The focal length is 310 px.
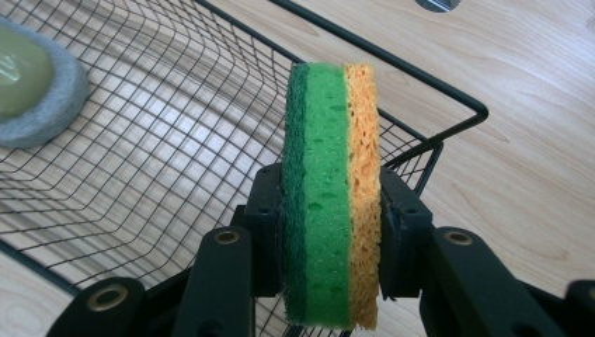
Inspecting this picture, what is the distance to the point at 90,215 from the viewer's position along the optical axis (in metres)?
0.203

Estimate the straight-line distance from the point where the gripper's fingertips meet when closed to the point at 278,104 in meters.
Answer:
0.134

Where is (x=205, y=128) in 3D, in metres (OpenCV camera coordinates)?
(-0.067, -0.029, 0.224)

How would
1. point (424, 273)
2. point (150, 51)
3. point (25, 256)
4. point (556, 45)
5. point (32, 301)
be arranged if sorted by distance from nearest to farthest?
point (424, 273), point (25, 256), point (32, 301), point (150, 51), point (556, 45)

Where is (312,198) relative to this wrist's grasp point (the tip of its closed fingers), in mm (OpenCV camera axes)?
(-5, 1, -33)

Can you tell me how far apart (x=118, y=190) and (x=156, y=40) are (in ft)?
0.390

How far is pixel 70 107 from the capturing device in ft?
0.675

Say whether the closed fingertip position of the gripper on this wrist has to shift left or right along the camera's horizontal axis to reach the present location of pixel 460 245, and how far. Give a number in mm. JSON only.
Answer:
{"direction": "right", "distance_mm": 28}

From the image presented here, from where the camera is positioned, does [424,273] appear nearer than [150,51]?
Yes

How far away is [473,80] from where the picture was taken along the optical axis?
25.3cm

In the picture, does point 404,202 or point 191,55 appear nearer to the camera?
point 404,202

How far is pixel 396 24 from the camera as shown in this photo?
25.9cm

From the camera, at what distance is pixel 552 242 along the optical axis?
22.8cm

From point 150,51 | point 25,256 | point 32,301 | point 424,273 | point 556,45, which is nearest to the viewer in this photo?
point 424,273

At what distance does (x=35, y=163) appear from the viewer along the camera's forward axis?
0.208 m

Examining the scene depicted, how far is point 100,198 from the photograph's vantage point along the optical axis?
0.678 feet

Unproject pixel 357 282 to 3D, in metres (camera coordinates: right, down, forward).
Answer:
(0.016, 0.030, 0.079)

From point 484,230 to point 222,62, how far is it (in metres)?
0.236

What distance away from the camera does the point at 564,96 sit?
0.844 feet

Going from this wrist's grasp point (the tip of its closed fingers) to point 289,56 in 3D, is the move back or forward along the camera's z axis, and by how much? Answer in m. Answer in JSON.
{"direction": "forward", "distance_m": 0.046}

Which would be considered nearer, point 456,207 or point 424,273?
point 424,273

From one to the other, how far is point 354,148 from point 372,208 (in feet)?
0.055

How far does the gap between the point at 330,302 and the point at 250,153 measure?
0.513 ft

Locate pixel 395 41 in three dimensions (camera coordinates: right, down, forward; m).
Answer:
(0.082, -0.106, 0.255)

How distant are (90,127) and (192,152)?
0.076 meters

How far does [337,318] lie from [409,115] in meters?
0.196

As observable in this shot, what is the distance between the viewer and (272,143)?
0.739ft
